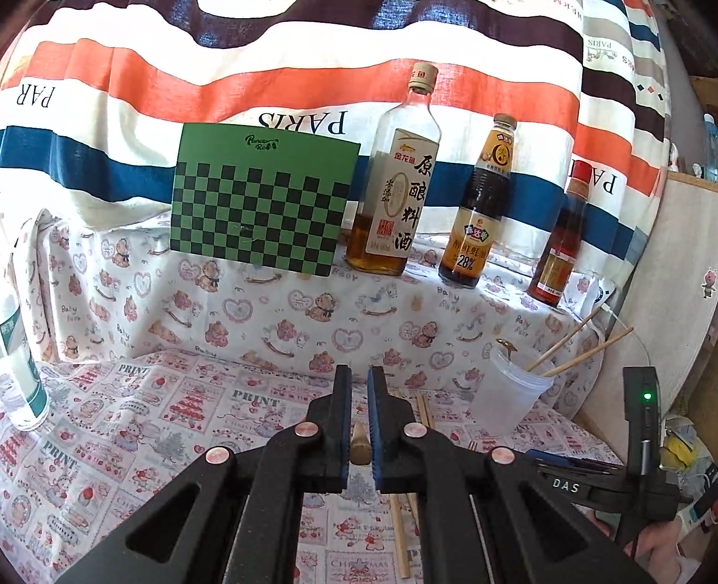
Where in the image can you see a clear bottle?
(12,360)

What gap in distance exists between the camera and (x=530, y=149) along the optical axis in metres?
0.289

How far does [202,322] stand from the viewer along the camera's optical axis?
30.1cm

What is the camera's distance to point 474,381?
15.06 inches

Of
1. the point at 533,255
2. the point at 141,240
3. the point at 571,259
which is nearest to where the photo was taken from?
the point at 141,240

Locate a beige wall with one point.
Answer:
(673, 316)

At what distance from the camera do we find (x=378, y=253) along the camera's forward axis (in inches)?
12.27

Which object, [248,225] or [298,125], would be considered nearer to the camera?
[248,225]

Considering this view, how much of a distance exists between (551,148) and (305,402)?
0.432 meters

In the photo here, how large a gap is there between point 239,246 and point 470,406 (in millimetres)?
353

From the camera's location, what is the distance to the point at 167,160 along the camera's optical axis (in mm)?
266

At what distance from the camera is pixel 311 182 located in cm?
23.8

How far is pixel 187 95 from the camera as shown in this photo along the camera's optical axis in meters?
0.249

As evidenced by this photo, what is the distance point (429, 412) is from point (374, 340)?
0.387ft

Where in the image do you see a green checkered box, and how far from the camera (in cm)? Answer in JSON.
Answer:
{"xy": [260, 202], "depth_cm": 24.0}

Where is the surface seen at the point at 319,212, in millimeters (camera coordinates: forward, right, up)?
(251, -36, 72)

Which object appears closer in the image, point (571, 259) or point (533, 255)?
point (533, 255)

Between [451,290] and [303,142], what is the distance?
0.234 m

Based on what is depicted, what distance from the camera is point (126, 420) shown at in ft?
0.617

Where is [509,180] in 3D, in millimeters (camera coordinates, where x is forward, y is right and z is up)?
(318, 198, 147)
